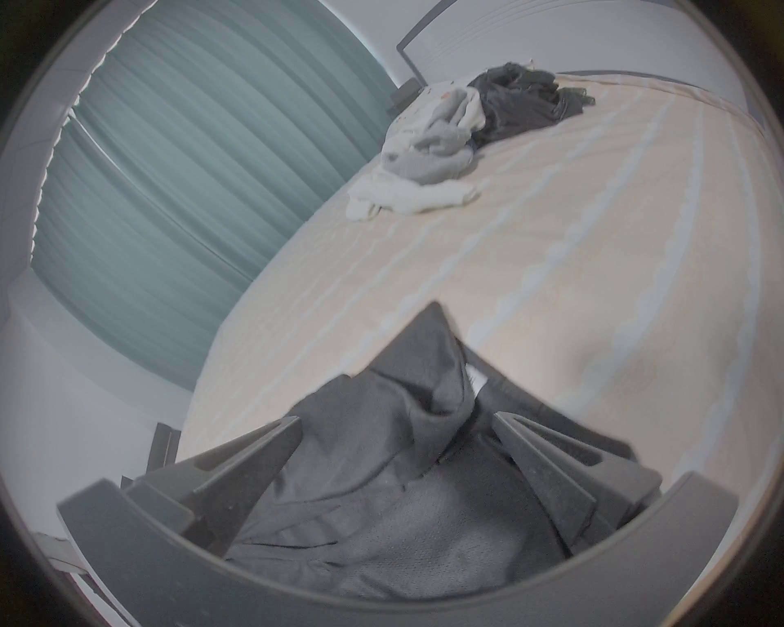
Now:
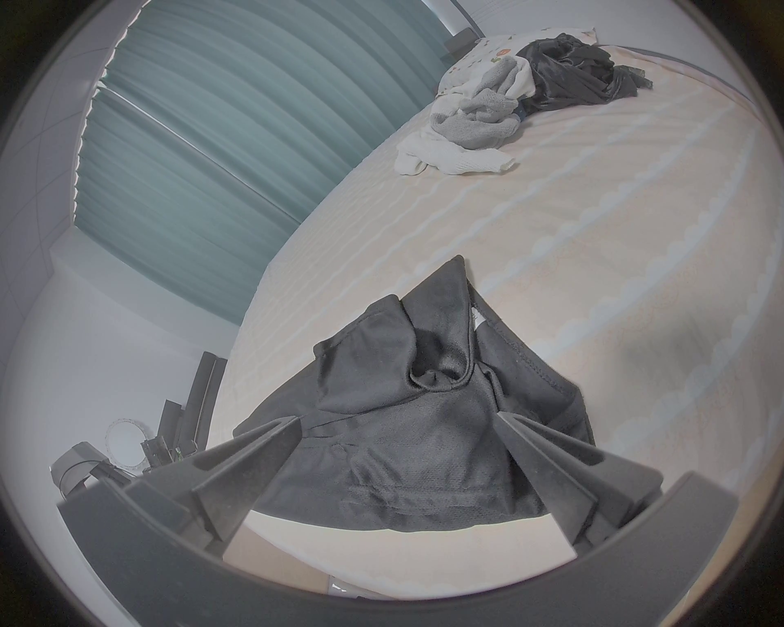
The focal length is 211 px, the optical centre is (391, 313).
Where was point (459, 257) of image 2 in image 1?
[436, 304]
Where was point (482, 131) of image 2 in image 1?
[437, 164]
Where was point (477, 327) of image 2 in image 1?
[477, 393]
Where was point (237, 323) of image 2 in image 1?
[190, 390]
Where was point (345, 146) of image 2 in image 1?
[297, 200]
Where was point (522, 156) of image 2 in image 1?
[482, 185]
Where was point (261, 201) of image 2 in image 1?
[212, 257]
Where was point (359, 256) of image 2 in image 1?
[312, 313]
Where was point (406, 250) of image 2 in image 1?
[367, 302]
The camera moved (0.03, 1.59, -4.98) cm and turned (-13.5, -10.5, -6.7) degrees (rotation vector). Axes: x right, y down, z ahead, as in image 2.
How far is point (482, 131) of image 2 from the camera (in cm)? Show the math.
Same point in image 1: (437, 164)
Lens distortion: too large to triangulate
Depth by eye ~ 24.3 cm
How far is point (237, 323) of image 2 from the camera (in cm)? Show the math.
Same point in image 1: (190, 390)
Lens distortion: too large to triangulate
Depth by eye ~ 224.9 cm
